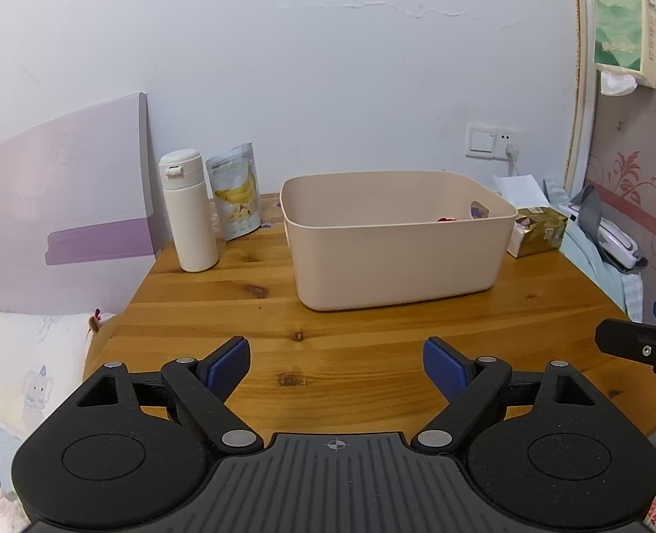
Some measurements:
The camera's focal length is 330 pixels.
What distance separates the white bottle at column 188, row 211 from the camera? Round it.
approx. 42cm
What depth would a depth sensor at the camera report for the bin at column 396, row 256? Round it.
approx. 34cm
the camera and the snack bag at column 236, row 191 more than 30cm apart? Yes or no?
yes
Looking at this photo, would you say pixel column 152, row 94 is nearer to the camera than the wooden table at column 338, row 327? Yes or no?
no
